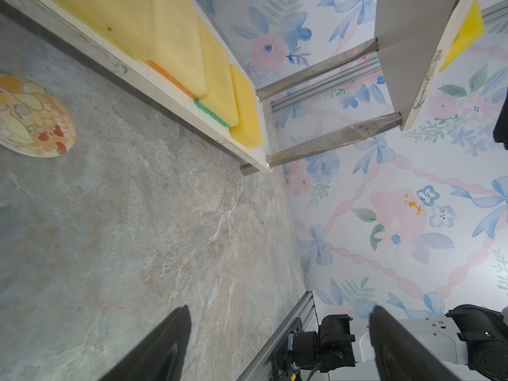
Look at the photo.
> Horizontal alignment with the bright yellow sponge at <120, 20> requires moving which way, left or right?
The answer is left.
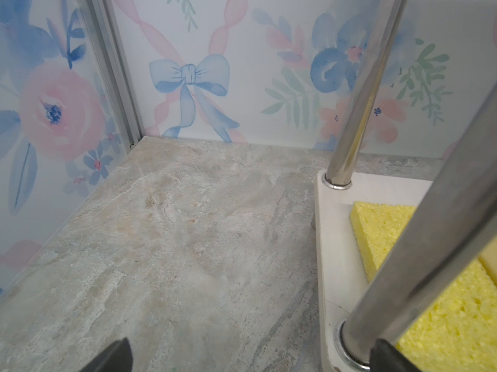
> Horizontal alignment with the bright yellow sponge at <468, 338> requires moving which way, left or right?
The answer is right.
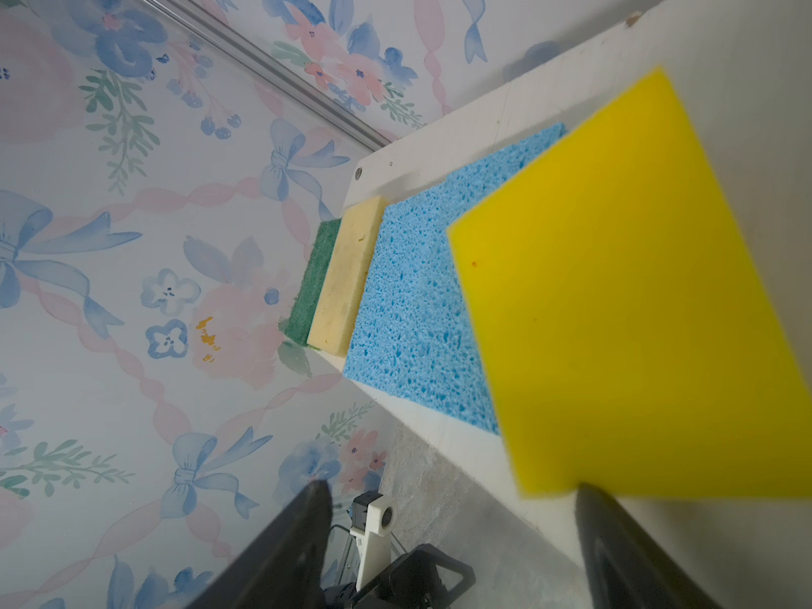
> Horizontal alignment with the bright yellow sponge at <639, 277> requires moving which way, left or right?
The answer is right.
